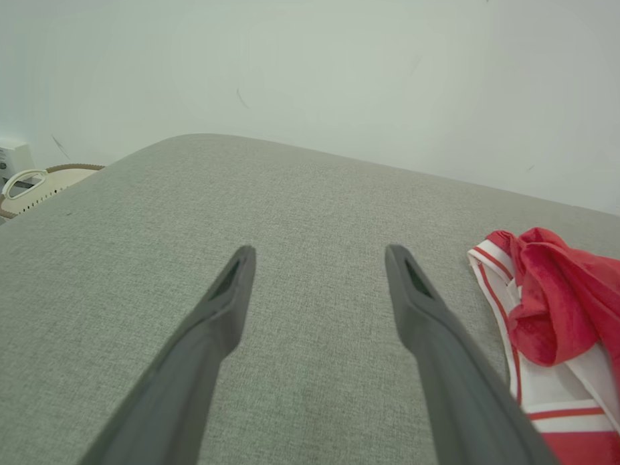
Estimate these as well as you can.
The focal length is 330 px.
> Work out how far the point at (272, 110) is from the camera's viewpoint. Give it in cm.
62.4 cm
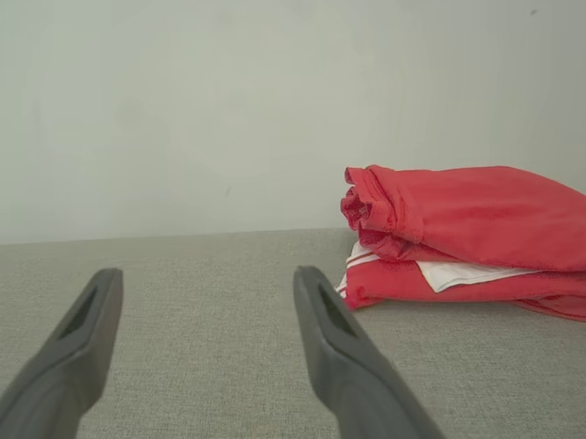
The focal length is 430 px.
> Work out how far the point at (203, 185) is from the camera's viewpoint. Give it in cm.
61.5 cm
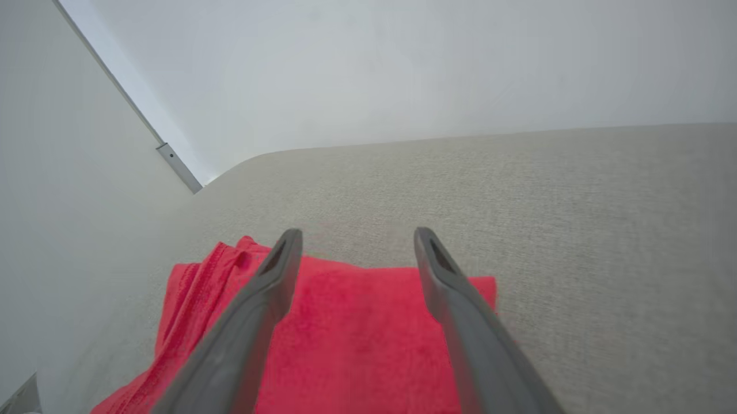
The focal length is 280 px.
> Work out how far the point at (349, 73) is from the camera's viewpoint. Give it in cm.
54.0 cm
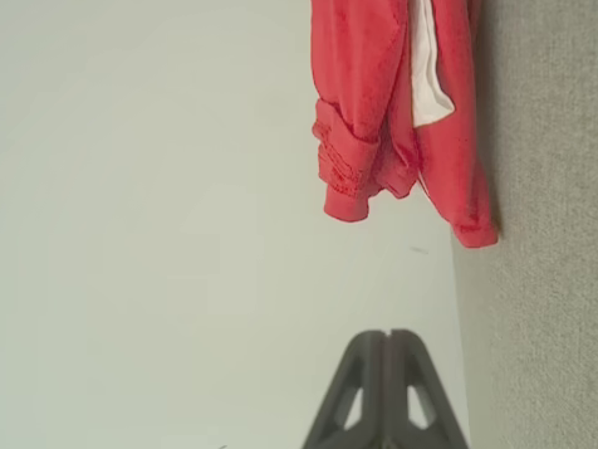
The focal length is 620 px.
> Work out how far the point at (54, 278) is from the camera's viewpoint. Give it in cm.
58.4 cm
